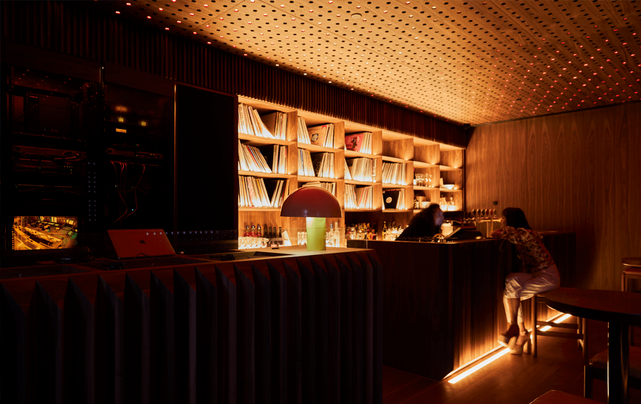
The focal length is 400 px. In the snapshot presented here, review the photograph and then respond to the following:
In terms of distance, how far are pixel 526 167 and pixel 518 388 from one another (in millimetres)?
4047

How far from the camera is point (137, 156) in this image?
9.51 feet

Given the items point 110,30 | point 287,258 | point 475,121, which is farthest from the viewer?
point 475,121

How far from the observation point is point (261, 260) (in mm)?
1736

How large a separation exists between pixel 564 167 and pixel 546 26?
3.27m

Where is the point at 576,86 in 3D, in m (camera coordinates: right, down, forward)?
(2.89, -1.30, 4.49)

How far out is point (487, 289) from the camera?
11.1 ft

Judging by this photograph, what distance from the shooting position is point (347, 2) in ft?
8.69

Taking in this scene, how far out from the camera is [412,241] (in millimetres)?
3182

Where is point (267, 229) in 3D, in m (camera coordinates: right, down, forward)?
(-0.51, 0.26, 3.77)

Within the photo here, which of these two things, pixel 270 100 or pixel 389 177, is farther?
pixel 389 177

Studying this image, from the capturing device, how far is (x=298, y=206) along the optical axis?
7.28 ft

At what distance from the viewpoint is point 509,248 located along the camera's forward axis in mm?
3715

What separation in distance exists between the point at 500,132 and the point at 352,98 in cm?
288

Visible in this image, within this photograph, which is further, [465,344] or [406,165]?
[406,165]

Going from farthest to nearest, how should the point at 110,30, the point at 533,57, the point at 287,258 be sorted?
the point at 533,57 > the point at 110,30 > the point at 287,258

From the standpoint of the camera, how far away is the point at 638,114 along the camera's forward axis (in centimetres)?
509

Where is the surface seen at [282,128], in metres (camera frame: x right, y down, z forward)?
(-0.40, -0.76, 4.10)

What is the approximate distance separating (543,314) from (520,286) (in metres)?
1.22

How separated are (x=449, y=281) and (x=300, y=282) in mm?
1565

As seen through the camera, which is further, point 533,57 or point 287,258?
point 533,57

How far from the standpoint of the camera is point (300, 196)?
2.27 m

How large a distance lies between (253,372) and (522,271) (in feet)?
10.0
